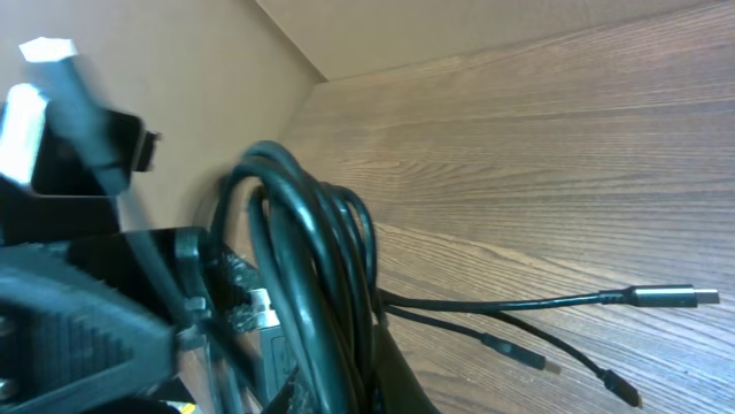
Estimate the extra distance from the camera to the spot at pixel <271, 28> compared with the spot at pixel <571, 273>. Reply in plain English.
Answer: In this image, the spot at pixel <271, 28> is behind the spot at pixel <571, 273> by roughly 58.7 cm.
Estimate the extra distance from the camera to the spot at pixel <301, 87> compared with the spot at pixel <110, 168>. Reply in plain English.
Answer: In this image, the spot at pixel <301, 87> is behind the spot at pixel <110, 168> by roughly 89.7 cm.
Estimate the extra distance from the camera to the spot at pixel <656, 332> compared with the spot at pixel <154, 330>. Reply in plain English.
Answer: In this image, the spot at pixel <656, 332> is behind the spot at pixel <154, 330> by roughly 22.2 cm.
